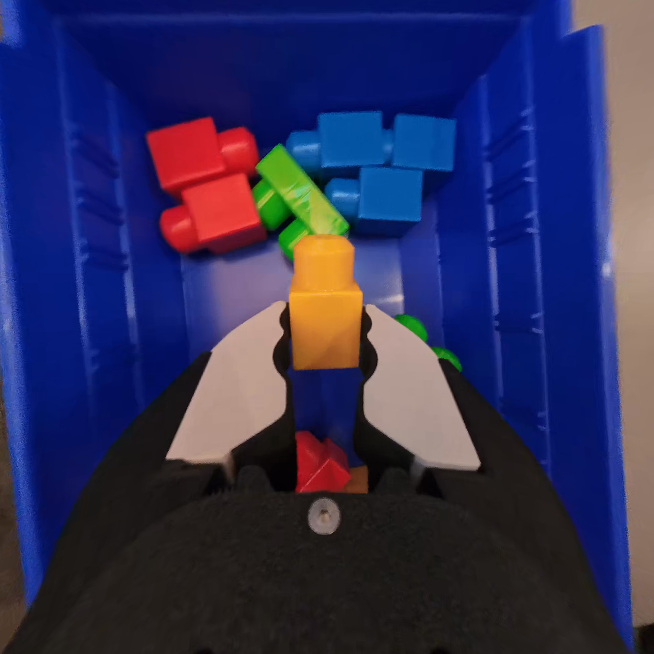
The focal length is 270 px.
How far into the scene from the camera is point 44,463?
97mm

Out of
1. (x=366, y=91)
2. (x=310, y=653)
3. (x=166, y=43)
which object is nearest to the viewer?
(x=310, y=653)

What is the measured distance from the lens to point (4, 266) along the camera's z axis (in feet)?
0.29

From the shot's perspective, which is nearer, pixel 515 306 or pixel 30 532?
pixel 30 532

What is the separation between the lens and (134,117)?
150mm

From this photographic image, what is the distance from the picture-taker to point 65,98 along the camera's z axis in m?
0.11

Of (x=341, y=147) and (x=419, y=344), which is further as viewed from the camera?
(x=341, y=147)

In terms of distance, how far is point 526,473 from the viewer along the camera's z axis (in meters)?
0.06

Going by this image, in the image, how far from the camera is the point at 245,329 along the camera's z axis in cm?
10.4

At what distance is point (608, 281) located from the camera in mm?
103

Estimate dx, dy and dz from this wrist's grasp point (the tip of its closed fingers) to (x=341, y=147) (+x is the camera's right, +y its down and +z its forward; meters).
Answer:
(0.009, -0.097, 0.019)

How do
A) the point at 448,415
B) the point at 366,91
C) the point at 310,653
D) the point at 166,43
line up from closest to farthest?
the point at 310,653
the point at 448,415
the point at 166,43
the point at 366,91

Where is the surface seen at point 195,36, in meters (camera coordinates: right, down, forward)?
(-0.058, -0.128, 0.121)

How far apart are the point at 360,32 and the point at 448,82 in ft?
0.19

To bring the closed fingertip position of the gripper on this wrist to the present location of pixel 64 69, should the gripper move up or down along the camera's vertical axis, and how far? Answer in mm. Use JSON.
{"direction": "up", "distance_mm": 97}

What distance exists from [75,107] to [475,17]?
17.8 cm

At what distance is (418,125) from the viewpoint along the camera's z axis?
0.541ft

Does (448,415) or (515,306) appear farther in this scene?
(515,306)

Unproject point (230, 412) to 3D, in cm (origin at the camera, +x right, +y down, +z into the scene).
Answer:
(-2.5, 2.3, 7.2)

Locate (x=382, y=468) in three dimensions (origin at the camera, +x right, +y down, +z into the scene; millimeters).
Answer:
(15, 38, 73)

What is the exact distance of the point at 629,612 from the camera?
105mm

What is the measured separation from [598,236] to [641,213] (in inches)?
7.28

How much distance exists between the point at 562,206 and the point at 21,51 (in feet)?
0.70

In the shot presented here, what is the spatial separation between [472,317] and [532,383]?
0.165ft

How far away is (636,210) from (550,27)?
0.587 feet

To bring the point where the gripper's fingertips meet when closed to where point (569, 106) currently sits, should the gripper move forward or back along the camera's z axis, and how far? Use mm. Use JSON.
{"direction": "back", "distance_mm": 36}

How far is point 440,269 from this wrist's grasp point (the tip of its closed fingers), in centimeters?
10.4
